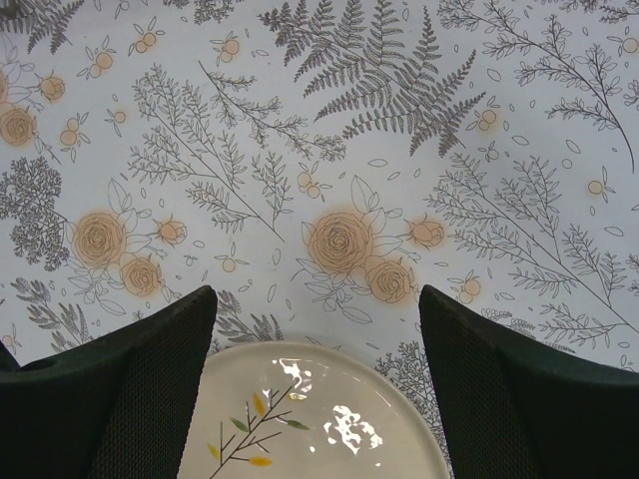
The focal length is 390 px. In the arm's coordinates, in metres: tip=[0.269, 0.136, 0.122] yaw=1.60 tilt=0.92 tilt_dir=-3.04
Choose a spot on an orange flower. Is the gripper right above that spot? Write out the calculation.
Orange flower: pixel (340, 244)
Going straight down, the gripper lands at: (336, 279)
Offset right in the picture ≈ 0.004 m
Offset up in the picture ≈ 0.023 m
Picture right, in the arm's axes = (cos(yaw), sin(yaw)) = (cos(1.60), sin(1.60)) = (-0.029, 1.000)
Picture up, in the arm's axes = (-sin(yaw), cos(yaw)) = (-1.000, -0.029)
Move = offset right · picture right + offset up · picture up = 0.004 · (-0.029, 1.000) + 0.023 · (-1.000, -0.029) = (-0.023, 0.003) m
Target = tip + move = (0.269, 0.136) + (-0.023, 0.003) = (0.246, 0.139) m
Length of the move = √((-0.023)² + 0.003²) = 0.023 m
Lined up (within 0.02 m)? 0.023 ≥ 0.02, so no
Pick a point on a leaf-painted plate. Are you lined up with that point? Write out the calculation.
Leaf-painted plate: pixel (287, 409)
Going straight down, the gripper lands at: (336, 279)
Offset right in the picture ≈ -0.033 m
Offset up in the picture ≈ -0.086 m
Picture right, in the arm's axes = (cos(yaw), sin(yaw)) = (cos(1.60), sin(1.60)) = (-0.029, 1.000)
Picture up, in the arm's axes = (-sin(yaw), cos(yaw)) = (-1.000, -0.029)
Move = offset right · picture right + offset up · picture up = -0.033 · (-0.029, 1.000) + (-0.086) · (-1.000, -0.029) = (0.087, -0.031) m
Target = tip + move = (0.269, 0.136) + (0.087, -0.031) = (0.356, 0.105) m
Length of the move = √(0.087² + (-0.031)²) = 0.092 m
Lined up (within 0.02 m)? 0.092 ≥ 0.02, so no
